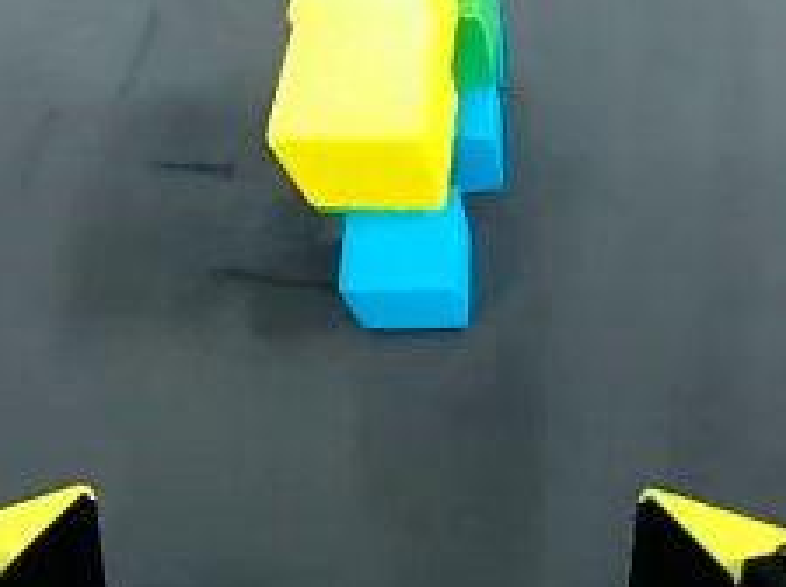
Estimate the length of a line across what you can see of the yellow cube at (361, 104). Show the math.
Actual size ~ 4.1 cm
Edge pixels: (361, 12), (361, 207)
Size in pixels = 207 - 12 = 195 px
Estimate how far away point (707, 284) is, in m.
0.194
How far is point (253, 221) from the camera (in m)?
0.239
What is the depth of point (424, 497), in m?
0.188
